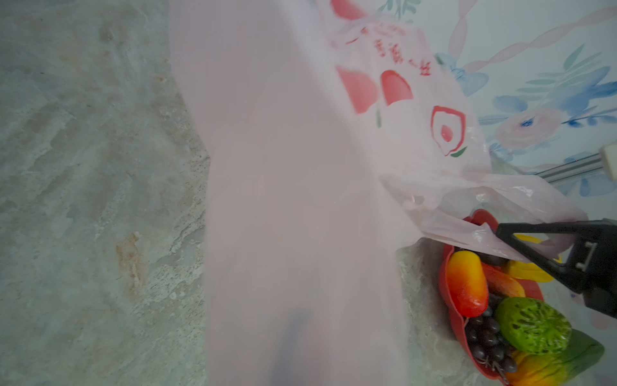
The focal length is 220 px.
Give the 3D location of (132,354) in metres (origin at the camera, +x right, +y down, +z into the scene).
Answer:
(-0.148, 0.125, 0.185)

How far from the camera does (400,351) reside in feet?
0.958

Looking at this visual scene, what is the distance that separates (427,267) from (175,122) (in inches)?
16.57

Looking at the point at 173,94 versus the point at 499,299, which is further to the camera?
the point at 499,299

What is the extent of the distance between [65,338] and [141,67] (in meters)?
0.268

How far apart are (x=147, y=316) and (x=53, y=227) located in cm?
10.8

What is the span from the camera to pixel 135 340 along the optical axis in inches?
7.41

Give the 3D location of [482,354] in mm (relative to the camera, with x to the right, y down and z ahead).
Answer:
(245, 199, 295)

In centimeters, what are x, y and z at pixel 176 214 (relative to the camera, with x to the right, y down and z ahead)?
(-13.5, 1.5, 22.9)

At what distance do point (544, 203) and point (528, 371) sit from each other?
22.4 cm

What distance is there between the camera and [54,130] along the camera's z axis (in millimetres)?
207

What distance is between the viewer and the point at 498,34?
0.381 m

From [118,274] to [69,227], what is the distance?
57mm

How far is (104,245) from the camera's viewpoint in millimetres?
198

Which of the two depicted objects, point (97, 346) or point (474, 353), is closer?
point (97, 346)

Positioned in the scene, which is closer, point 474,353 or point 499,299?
point 474,353

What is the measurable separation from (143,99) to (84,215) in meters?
0.132

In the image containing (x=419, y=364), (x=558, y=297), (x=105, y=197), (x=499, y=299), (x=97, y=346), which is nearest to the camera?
(x=97, y=346)

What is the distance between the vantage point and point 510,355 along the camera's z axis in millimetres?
299

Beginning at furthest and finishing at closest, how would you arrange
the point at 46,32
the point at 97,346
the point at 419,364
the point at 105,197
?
the point at 419,364
the point at 46,32
the point at 105,197
the point at 97,346

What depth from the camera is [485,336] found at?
0.294 metres

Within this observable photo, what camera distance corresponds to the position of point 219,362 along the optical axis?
8.14 inches

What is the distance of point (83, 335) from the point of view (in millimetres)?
176
